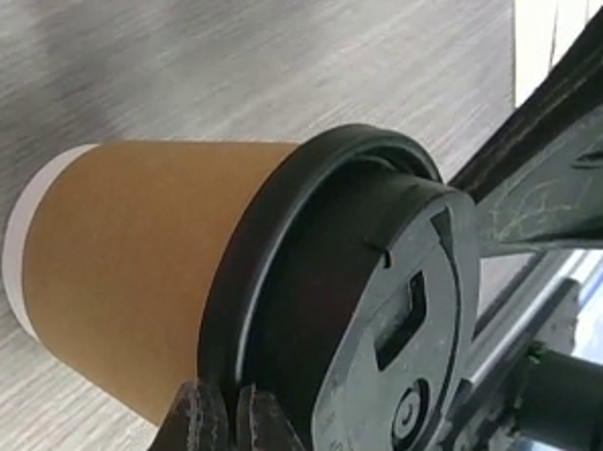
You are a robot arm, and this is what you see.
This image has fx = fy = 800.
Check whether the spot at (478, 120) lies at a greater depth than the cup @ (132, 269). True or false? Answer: true
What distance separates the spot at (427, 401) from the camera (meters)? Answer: 0.183 m
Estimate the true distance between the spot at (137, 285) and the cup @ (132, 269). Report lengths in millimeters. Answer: 4 mm
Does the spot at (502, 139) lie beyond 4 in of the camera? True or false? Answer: true
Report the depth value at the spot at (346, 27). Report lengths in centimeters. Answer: 31.3 cm
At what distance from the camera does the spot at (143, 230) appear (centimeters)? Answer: 17.0 cm
